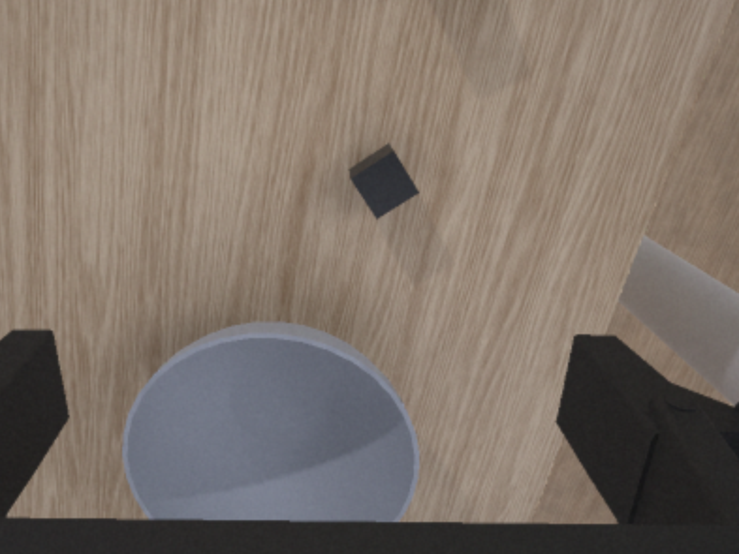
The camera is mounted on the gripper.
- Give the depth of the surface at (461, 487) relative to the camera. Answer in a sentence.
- The distance from the camera to the surface at (461, 487) is 46.7 cm.
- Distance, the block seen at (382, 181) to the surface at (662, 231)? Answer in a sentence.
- The Euclidean distance from the block seen at (382, 181) to the surface at (662, 231) measures 93.3 cm.
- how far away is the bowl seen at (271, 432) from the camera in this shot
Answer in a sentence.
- The bowl seen at (271, 432) is at a depth of 43.6 cm.
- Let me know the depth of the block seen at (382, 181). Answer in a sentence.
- From the lens, the block seen at (382, 181) is about 34.8 cm away.
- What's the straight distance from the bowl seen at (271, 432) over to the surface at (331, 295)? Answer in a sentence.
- The segment joining the bowl seen at (271, 432) and the surface at (331, 295) has a length of 11.7 cm.
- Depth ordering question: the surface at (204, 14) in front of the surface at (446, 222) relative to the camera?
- Yep
